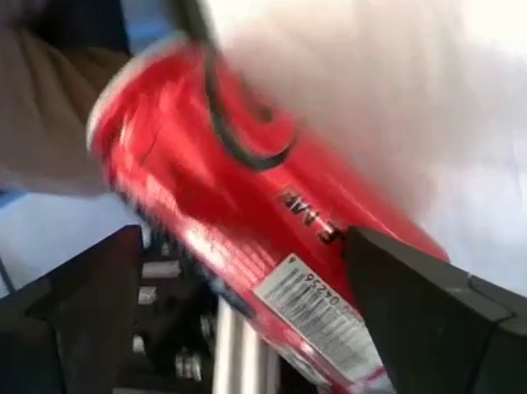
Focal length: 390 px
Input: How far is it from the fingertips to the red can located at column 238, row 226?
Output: 0.3 inches, roughly.
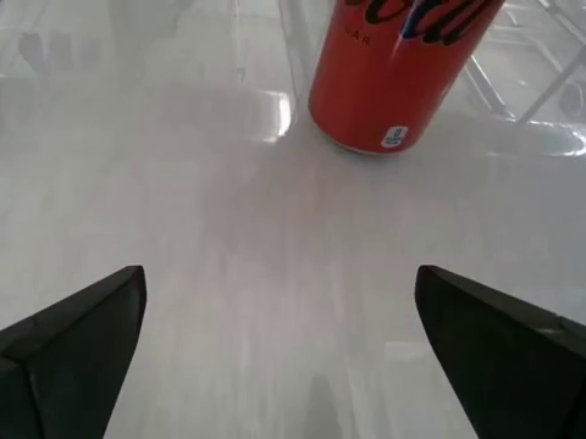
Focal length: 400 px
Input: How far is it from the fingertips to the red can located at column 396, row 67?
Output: 4.9 inches, roughly.
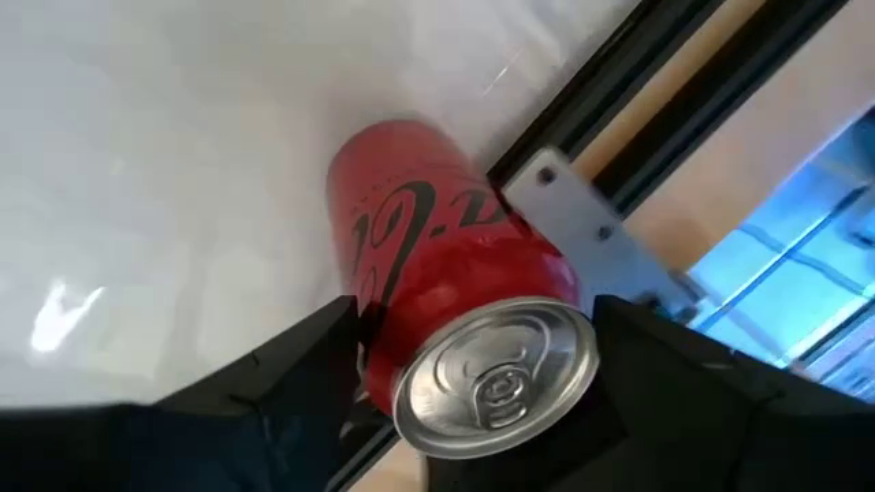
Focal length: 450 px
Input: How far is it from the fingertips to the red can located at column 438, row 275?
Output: 0.8 inches, roughly.
